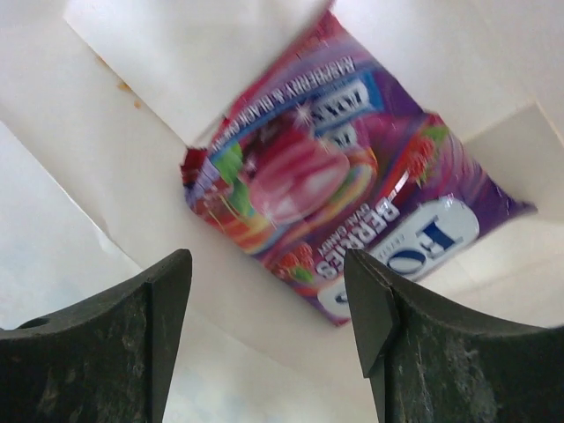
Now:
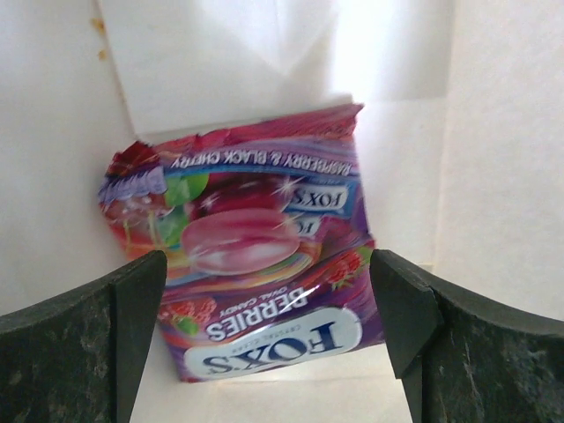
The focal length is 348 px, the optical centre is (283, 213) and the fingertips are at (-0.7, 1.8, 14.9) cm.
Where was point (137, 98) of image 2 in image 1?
[172, 118]
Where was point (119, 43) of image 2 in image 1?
[141, 88]
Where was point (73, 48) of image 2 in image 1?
[117, 112]
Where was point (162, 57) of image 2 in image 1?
[169, 77]
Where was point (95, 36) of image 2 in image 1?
[126, 94]
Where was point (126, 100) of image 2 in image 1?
[168, 125]
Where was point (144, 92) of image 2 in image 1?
[174, 110]
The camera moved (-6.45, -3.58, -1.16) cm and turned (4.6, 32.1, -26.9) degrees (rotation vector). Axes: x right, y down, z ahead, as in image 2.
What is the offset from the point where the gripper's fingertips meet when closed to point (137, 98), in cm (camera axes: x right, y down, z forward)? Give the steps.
In image 1: (172, 118)
Lens distortion: small
Corrected for the turn = (172, 118) rotated by (-4.6, -32.1, 26.9) degrees = (-24, 7)
Disparity in x = -24 − 137 = -161 px
Pixels from centre = -24 − 283 = -307 px
Depth = (focal length × move right − pixels from centre × move ahead) ÷ disparity = (348 × (-6.45) − (-307) × (-1.16)) ÷ (-161) = (-2244.6 − 356.12) ÷ (-161) = -2600.72 ÷ (-161) = 16.2 cm
Right of the camera ≈ -6.9 cm
Down from the camera ≈ -5.4 cm
Offset = (right, down, depth) − fingertips = (-6.9, -5.4, 16.2) − (-0.7, 1.8, 14.9) = (-6.2, -7.2, 1.3) cm
Between the fingers? no
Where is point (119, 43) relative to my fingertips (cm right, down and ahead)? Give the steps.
In image 1: (141, 88)
Lens distortion: small
Corrected for the turn = (141, 88) rotated by (-4.6, -32.1, 26.9) degrees = (-50, -57)
Disparity in x = -50 − 119 = -169 px
Pixels from centre = -50 − 283 = -333 px
Depth = (focal length × move right − pixels from centre × move ahead) ÷ disparity = (348 × (-6.45) − (-333) × (-1.16)) ÷ (-169) = (-2244.6 − 386.28) ÷ (-169) = -2630.88 ÷ (-169) = 15.6 cm
Right of the camera ≈ -7.5 cm
Down from the camera ≈ -7.7 cm
Offset = (right, down, depth) − fingertips = (-7.5, -7.7, 15.6) − (-0.7, 1.8, 14.9) = (-6.8, -9.5, 0.7) cm
Between the fingers? no
